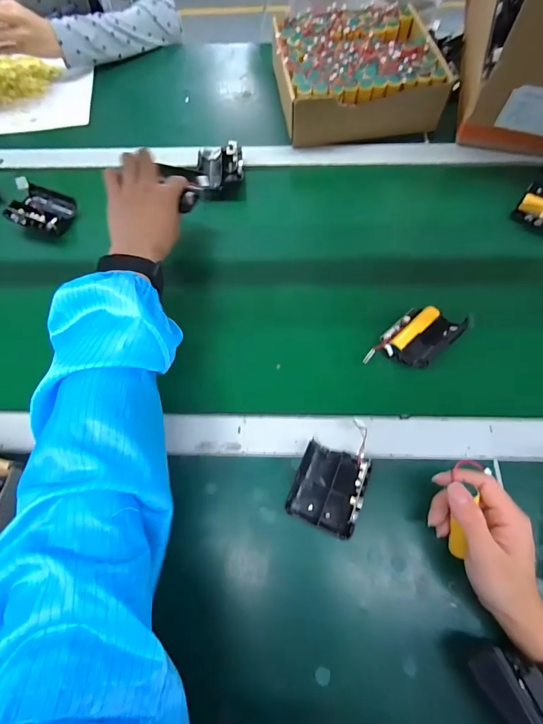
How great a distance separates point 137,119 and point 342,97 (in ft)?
1.613

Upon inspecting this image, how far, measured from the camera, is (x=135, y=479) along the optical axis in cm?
26.1

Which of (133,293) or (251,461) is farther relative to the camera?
(251,461)

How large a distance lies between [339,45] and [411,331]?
48.5 centimetres

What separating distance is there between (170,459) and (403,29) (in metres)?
0.773

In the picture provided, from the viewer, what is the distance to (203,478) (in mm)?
400

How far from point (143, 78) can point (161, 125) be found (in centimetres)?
9.1

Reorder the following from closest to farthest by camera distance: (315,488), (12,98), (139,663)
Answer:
1. (139,663)
2. (315,488)
3. (12,98)

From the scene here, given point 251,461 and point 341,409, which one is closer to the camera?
point 251,461

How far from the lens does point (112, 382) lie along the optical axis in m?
0.292

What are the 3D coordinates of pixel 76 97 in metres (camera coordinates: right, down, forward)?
(-0.348, -0.471, 0.654)

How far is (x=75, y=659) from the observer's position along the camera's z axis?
192 mm

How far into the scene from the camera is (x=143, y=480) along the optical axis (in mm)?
266

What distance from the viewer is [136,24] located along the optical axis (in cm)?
67.5

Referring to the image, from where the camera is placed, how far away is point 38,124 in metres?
0.650

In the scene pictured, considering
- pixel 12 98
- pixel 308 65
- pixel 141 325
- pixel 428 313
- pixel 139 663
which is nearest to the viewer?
pixel 139 663

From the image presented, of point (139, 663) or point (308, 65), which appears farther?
point (308, 65)

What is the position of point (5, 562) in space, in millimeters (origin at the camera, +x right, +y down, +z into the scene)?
(-160, 120, 220)

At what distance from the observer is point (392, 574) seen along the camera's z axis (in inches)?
13.85

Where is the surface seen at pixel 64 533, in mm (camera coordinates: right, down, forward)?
(-131, 109, 233)

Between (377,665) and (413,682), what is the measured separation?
0.102ft

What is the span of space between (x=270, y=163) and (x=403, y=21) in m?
0.338

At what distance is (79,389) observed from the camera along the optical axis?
0.282m
